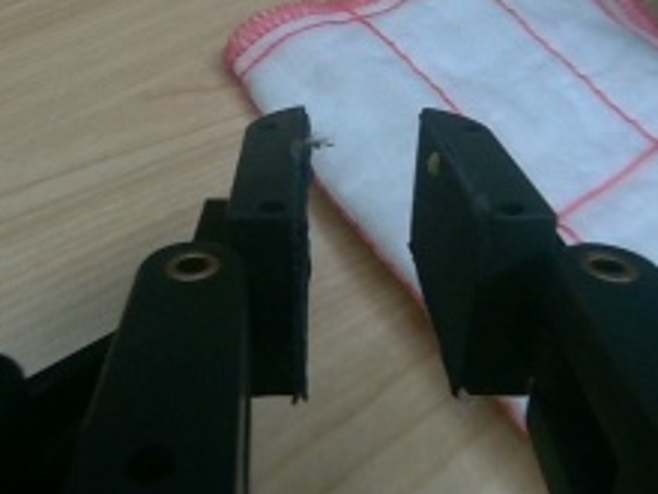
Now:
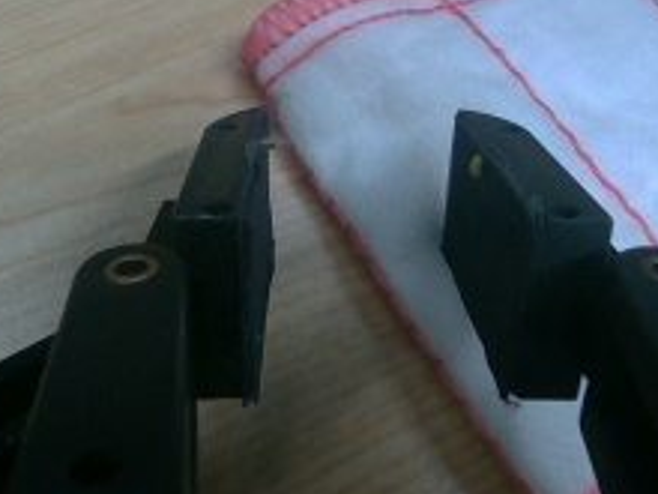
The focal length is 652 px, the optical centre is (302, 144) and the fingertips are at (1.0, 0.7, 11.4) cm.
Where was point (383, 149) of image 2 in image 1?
[320, 108]
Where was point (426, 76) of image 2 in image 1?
[342, 60]
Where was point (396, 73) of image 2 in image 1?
[323, 59]
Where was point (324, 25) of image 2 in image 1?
[275, 34]
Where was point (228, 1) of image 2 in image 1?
[212, 26]
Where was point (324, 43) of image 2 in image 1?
[276, 45]
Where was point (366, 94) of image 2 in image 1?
[304, 74]
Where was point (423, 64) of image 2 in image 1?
[340, 53]
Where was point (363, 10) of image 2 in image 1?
[300, 23]
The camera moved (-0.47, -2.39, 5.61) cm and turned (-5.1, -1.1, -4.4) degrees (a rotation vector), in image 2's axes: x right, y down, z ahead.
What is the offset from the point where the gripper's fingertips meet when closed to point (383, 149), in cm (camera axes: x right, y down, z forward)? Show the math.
In image 1: (320, 108)
Lens distortion: small
Without the rotation = (320, 108) rotated by (5.1, 1.1, 4.4) degrees = (338, 51)
Shift in y = 51 − 149 = -98 px
Pixels from centre = 51 − 144 = -93 px
Depth = (focal length × move down − pixels from centre × move ahead) ÷ shift = (652 × (-2.39) − (-93) × 5.61) ÷ (-98) = (-1558.28 − (-521.73)) ÷ (-98) = -1036.55 ÷ (-98) = 10.6 cm
Right of the camera = (x − centre x) × depth ÷ focal length = (383 − 302) × 10.6 ÷ 652 = 1.3 cm
Down from the camera = (y − centre y) × depth ÷ focal length = (149 − 144) × 10.6 ÷ 652 = 0.1 cm
Offset = (right, down, depth) − fingertips = (1.3, 0.1, 10.6) − (1.0, 0.7, 11.4) = (0.3, -0.6, -0.8) cm
Would the fingertips close on that exact spot? yes
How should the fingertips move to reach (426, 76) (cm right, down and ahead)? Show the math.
In image 1: (342, 60)
Lens distortion: small
Without the rotation = (342, 60) rotated by (5.1, 1.1, 4.4) degrees = (364, 4)
Shift in y = 4 − 76 = -72 px
Pixels from centre = 4 − 144 = -140 px
Depth = (focal length × move down − pixels from centre × move ahead) ÷ shift = (652 × (-2.39) − (-140) × 5.61) ÷ (-72) = (-1558.28 − (-785.4)) ÷ (-72) = -772.88 ÷ (-72) = 10.7 cm
Right of the camera = (x − centre x) × depth ÷ focal length = (426 − 302) × 10.7 ÷ 652 = 2.0 cm
Down from the camera = (y − centre y) × depth ÷ focal length = (76 − 144) × 10.7 ÷ 652 = -1.1 cm
Offset = (right, down, depth) − fingertips = (2.0, -1.1, 10.7) − (1.0, 0.7, 11.4) = (1.0, -1.8, -0.7) cm
Would the fingertips close on that exact spot? no
